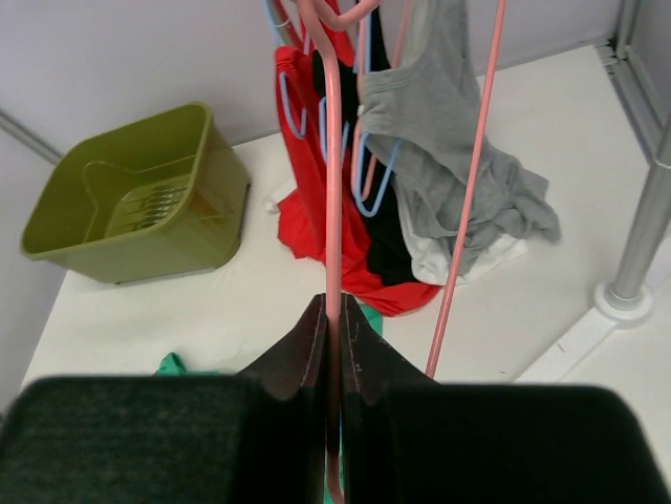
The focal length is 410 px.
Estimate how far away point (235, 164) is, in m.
0.760
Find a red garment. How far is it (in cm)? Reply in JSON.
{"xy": [301, 231], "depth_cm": 65.2}
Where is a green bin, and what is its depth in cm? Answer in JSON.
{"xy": [143, 202], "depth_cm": 89.4}
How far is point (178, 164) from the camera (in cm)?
85.3
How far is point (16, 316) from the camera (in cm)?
86.2
